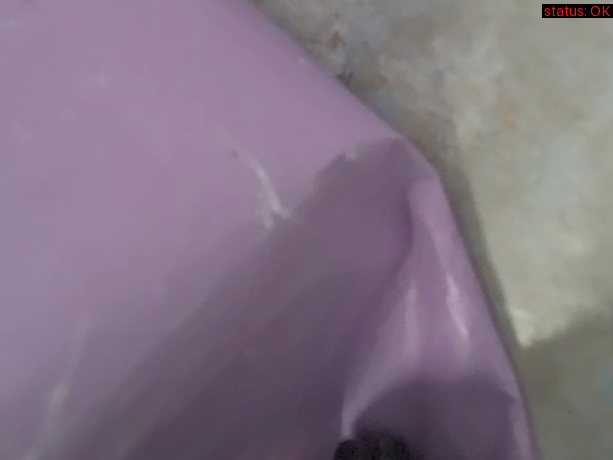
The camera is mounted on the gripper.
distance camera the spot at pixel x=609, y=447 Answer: Approximately 7.3 cm.
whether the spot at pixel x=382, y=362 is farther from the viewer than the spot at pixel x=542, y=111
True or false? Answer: true
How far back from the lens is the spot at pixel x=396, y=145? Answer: Roughly 7.5 cm from the viewpoint.
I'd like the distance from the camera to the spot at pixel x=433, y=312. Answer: The spot at pixel x=433, y=312 sits about 8.2 cm away.
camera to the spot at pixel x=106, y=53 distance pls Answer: Close to 7.7 cm.
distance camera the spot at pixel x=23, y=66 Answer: 7.4 cm.
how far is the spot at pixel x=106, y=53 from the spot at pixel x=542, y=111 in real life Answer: Around 5.1 cm.
